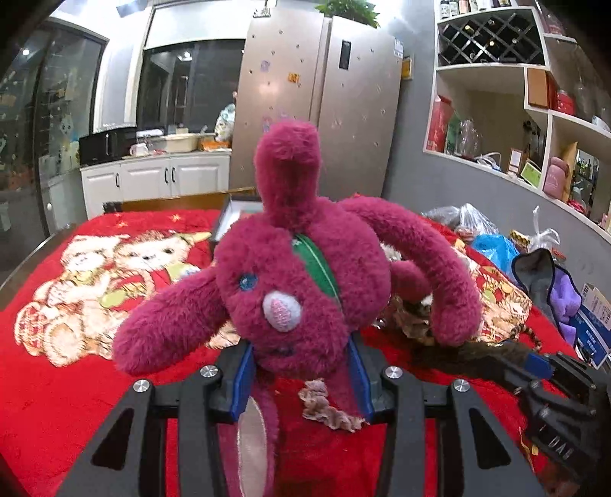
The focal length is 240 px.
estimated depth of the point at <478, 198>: 72 cm
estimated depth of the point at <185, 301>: 10 cm
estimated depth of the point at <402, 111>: 111 cm
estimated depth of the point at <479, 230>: 52 cm
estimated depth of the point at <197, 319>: 10 cm
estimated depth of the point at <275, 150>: 8 cm
